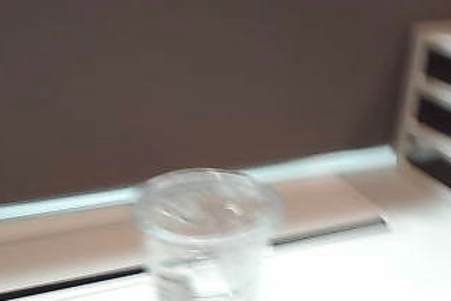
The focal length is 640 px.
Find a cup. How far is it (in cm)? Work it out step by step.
Location: (207, 221)
Edge pixels: (146, 257), (257, 283)
Span in pixels = sqrt((257 - 146)^2 + (283 - 257)^2) = 114 px
Physical span ≈ 7.1 cm
Distance from the camera = focal length * physical span / span in pixels = 640 * 7.1 / 114 = 39.9 cm
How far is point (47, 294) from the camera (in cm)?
51.8
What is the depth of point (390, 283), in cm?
53.1
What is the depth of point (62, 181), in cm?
62.5
